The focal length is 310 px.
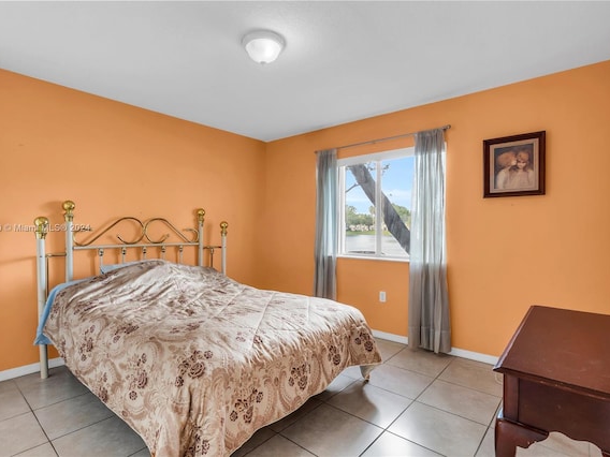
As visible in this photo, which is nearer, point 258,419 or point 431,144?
point 258,419

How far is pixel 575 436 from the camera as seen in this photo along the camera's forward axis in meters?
0.94

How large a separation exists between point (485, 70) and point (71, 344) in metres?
3.58

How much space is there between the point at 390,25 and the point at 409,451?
2458 mm

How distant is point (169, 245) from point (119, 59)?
183cm

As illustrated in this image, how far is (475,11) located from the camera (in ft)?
5.94

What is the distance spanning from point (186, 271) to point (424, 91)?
279 centimetres

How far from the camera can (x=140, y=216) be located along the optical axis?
3.22 meters

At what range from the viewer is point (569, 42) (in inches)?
84.3

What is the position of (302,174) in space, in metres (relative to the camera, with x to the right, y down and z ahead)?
(-0.04, -0.72, 4.18)

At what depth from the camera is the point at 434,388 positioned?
2398 millimetres

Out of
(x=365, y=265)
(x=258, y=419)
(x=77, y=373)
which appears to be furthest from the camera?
(x=365, y=265)

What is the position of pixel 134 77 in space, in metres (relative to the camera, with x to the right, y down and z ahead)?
(-1.41, -1.25, 2.56)

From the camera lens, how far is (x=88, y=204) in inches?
112

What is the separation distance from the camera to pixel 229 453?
1395 millimetres

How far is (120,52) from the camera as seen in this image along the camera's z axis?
2171 millimetres

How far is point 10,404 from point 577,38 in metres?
4.48

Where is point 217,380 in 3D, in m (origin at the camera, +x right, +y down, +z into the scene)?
(-0.39, 0.67, 1.37)

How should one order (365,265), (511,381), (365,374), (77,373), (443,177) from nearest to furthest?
(511,381) → (77,373) → (365,374) → (443,177) → (365,265)

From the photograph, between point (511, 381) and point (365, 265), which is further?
point (365, 265)

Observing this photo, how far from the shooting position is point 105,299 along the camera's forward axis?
7.42ft

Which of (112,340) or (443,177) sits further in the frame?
(443,177)

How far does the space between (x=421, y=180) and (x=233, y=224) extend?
7.82 feet
